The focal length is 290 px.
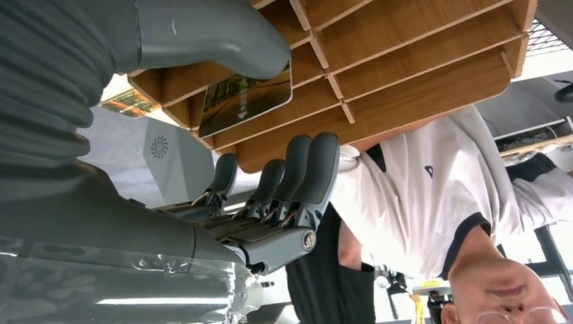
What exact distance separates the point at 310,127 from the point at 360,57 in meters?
0.07

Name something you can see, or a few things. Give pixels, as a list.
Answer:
- card (245, 99)

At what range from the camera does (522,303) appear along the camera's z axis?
1.411ft

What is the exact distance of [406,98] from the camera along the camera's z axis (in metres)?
0.19

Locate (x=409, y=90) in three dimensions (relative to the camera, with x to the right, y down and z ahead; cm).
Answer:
(7.9, -4.8, 18.5)

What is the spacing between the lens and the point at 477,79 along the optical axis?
0.560 feet

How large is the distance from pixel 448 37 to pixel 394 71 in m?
0.03

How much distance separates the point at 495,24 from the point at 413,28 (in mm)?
45

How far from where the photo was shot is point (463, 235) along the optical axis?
53.9 centimetres

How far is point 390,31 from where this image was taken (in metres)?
0.15

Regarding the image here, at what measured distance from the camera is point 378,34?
148 millimetres

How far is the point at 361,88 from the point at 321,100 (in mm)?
25

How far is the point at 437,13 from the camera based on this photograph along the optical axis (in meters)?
0.14

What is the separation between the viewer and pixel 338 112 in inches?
8.14

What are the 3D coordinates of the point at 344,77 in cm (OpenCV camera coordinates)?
(3.6, -5.4, 17.7)
